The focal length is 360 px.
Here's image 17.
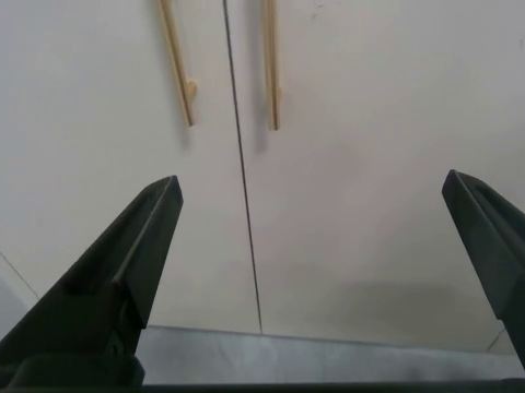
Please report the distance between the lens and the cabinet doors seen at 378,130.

approx. 32.3 centimetres

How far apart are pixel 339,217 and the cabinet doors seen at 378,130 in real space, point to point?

approx. 12.3 centimetres

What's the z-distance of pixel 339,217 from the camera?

approx. 40.8 centimetres

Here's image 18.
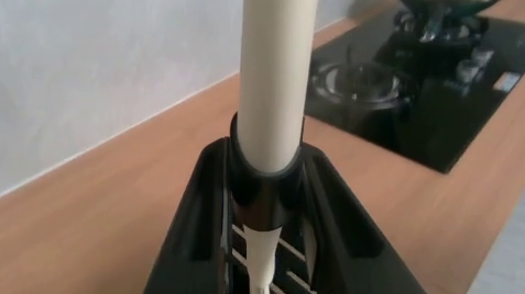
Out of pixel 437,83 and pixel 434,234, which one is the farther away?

pixel 437,83

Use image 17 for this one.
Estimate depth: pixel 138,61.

approx. 30.6 centimetres

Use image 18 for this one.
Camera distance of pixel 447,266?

approx. 44.2 centimetres

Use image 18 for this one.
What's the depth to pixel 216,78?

approx. 82.1 centimetres

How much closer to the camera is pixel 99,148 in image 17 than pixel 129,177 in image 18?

17.0 centimetres

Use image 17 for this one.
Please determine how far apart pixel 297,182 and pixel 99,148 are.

approx. 20.8 centimetres

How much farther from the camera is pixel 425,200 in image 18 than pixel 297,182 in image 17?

14.3 centimetres

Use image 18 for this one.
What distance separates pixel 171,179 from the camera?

approx. 54.8 centimetres

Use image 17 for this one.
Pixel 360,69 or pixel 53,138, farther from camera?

pixel 53,138

